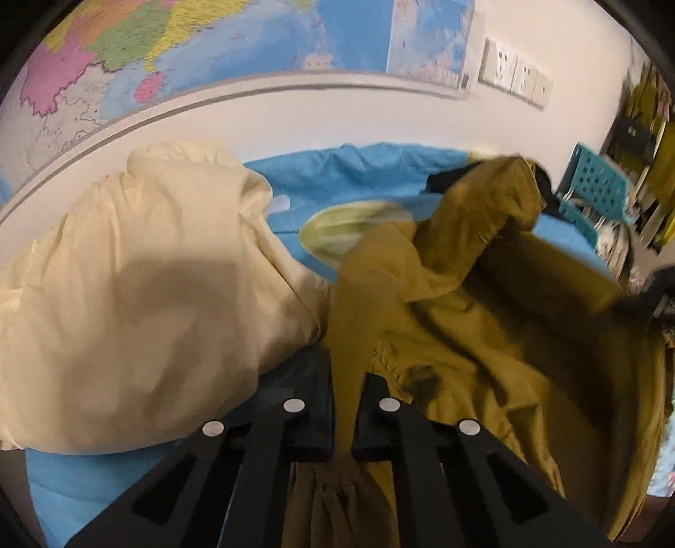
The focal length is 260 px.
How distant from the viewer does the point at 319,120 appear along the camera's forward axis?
285 millimetres

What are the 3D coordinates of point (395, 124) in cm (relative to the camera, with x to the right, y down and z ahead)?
(8.4, -24.4, 32.4)

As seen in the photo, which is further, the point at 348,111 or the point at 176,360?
the point at 348,111

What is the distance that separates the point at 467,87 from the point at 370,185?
0.848 feet

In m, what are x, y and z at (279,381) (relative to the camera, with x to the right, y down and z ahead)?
(-0.043, 0.068, 0.176)

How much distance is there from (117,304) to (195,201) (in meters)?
0.073

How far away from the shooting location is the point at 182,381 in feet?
0.358

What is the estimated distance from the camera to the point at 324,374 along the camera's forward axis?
0.095m

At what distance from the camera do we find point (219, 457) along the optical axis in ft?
0.174

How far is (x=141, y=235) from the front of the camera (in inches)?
4.43

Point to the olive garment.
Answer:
[484, 337]

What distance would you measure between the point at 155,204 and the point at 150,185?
0.79 inches

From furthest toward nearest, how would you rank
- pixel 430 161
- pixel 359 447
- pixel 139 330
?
pixel 430 161
pixel 139 330
pixel 359 447

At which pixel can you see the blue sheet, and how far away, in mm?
(359, 173), 338 mm

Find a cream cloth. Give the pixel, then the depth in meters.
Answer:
(147, 287), 0.107 meters

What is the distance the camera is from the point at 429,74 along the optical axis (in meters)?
0.266

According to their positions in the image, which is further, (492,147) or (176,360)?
(492,147)

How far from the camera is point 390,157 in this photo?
0.344 metres

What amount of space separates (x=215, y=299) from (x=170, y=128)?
9.65 inches

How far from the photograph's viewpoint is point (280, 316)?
0.152 metres
